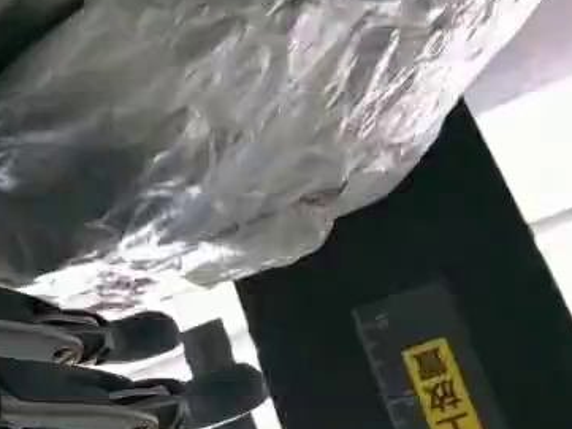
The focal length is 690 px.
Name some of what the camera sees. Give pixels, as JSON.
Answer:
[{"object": "parcel", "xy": [187, 103]}]

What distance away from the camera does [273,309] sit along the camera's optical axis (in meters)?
0.331

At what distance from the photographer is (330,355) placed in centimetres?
31.8

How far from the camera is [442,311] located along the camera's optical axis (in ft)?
1.024

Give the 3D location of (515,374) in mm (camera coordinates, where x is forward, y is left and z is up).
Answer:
(297, -97, -68)

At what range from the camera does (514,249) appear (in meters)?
0.313

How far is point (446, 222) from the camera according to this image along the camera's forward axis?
0.323 metres

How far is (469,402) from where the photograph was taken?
0.298m

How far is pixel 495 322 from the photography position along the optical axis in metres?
0.306

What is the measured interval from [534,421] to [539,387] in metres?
0.015

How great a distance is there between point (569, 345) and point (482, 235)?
0.195 feet

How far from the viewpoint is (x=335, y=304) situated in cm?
32.4

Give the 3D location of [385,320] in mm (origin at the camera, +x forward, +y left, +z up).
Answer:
(316, -45, -49)
